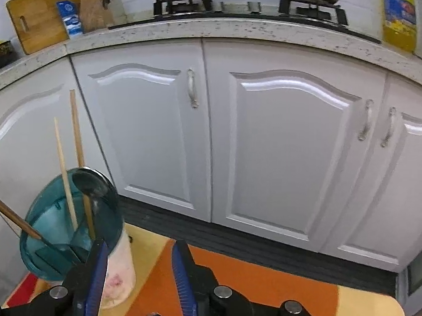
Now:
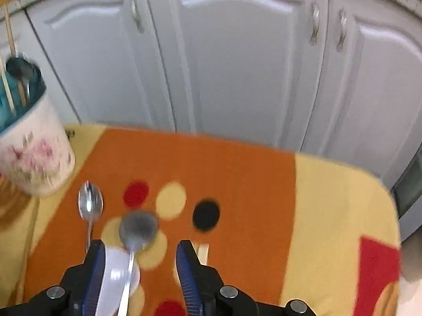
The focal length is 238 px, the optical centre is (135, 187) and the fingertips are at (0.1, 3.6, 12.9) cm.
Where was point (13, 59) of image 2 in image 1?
[85, 177]
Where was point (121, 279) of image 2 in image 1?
out of view
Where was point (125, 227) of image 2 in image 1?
out of view
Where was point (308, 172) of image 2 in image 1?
[347, 303]
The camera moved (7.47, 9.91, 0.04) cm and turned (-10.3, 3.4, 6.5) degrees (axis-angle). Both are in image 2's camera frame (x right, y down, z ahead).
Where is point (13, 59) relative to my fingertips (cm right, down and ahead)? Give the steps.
In image 1: (85, 177)
Lens distortion: too large to triangulate
Depth: about 21.6 cm
Right of the camera: about -13.9 cm
Down from the camera: about -14.5 cm
Offset = (right, down, depth) - fingertips = (-13.9, -14.5, 21.6) - (0.1, 3.6, 12.9) = (-14.0, -18.1, 8.7) cm
Between the fingers? no
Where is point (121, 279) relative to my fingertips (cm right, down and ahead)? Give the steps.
In image 1: out of view, so can't triangulate
Depth: about 20.1 cm
Right of the camera: about -1.3 cm
Down from the camera: about 8.3 cm
Offset = (right, down, depth) - fingertips = (-1.3, 8.3, 20.1) - (0.1, 3.6, 12.9) = (-1.4, 4.7, 7.2) cm
Between the fingers? no
